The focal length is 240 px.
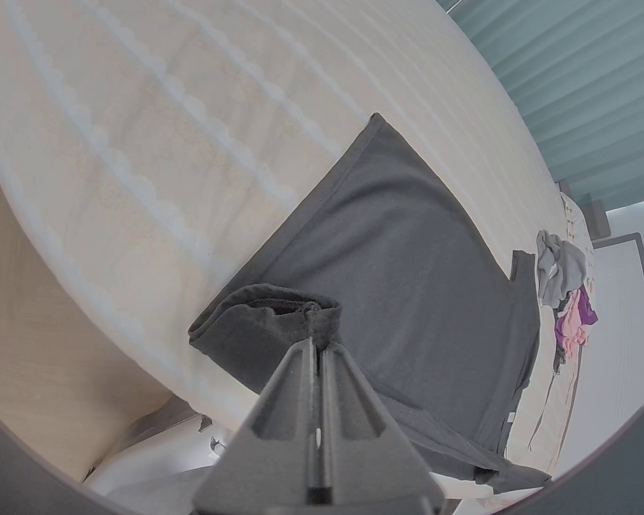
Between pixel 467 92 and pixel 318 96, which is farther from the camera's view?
pixel 467 92

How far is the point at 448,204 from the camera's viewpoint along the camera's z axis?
30.6cm

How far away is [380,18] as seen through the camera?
0.329 meters

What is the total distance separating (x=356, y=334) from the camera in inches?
8.33

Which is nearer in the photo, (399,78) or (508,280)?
(399,78)

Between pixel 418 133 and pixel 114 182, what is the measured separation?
0.357m

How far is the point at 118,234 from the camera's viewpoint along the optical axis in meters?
0.133

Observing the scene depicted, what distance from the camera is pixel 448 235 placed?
0.974ft

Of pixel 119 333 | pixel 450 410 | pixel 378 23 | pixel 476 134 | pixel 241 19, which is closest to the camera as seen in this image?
pixel 119 333

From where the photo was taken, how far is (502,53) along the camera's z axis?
0.853m

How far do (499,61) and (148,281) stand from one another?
177.3 centimetres

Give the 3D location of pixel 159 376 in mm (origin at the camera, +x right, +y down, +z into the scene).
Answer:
(-119, 92, 150)

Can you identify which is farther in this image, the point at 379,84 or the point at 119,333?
the point at 379,84

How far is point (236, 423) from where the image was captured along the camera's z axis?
173mm

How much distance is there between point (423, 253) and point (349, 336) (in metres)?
0.132

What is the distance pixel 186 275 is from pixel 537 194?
1.014m

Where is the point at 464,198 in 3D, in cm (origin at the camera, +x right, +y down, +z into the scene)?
(22.4, -8.7, 33.7)

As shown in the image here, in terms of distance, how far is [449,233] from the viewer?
0.980 feet

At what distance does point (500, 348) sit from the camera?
0.345 m

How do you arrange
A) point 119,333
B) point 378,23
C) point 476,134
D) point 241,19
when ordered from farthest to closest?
point 476,134, point 378,23, point 241,19, point 119,333

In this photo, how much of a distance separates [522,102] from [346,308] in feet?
5.654

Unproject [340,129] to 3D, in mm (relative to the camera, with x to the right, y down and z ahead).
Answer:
(20, -136, 234)

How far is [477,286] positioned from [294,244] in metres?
0.290
